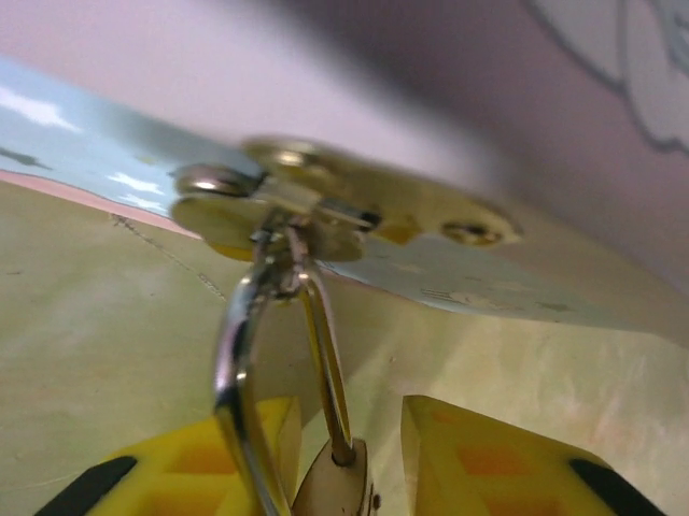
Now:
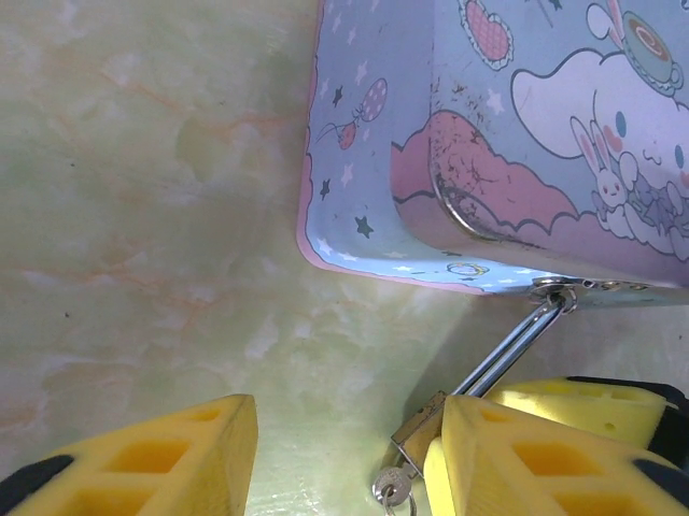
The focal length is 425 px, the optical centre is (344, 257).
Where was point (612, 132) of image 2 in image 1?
out of view
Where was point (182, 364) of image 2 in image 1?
out of view
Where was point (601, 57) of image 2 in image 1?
out of view
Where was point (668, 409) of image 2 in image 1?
moved
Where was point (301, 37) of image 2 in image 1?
out of view
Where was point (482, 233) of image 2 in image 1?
moved
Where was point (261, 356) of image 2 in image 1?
out of view
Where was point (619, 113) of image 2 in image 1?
out of view
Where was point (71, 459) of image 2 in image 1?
on the gripper
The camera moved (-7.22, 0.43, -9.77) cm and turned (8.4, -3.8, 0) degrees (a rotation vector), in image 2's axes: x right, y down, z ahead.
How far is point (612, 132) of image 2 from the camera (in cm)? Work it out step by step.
Same point in image 1: out of view, so can't triangulate
Depth ≈ 12.0 cm
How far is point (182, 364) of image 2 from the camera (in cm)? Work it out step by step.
Same point in image 1: out of view, so can't triangulate
Depth ≈ 12.4 cm
